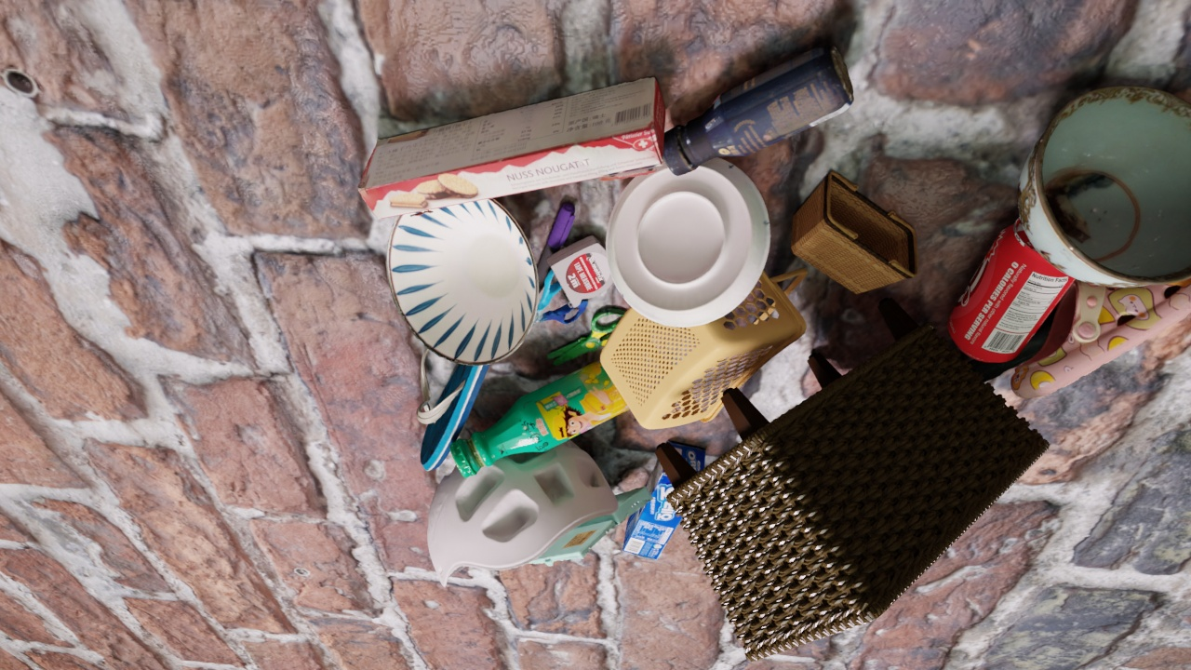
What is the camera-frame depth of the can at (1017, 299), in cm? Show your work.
Edge pixels: (1040, 254), (966, 355)
Physical size across the view: about 11.8 cm
Size in pixels = sqrt((1040 - 966)^2 + (355 - 254)^2) = 125 px
Focal length: about 850 px
Depth = focal length * physical size / size in pixels = 850 * 11.8 / 125 = 80.2 cm
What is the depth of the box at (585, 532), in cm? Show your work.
Edge pixels: (551, 564), (645, 487)
Physical size across the view: about 16.2 cm
Size in pixels = sqrt((645 - 551)^2 + (564 - 487)^2) = 122 px
Depth = focal length * physical size / size in pixels = 850 * 16.2 / 122 = 112.9 cm
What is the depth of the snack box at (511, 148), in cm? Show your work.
Edge pixels: (358, 186), (666, 119)
Physical size across the view: about 27.7 cm
Size in pixels = sqrt((666 - 358)^2 + (186 - 119)^2) = 315 px
Depth = focal length * physical size / size in pixels = 850 * 27.7 / 315 = 74.7 cm
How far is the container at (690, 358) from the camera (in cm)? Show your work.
Edge pixels: (606, 373), (806, 324)
Physical size across the view: about 20.9 cm
Size in pixels = sqrt((806 - 606)^2 + (373 - 324)^2) = 206 px
Depth = focal length * physical size / size in pixels = 850 * 20.9 / 206 = 86.2 cm
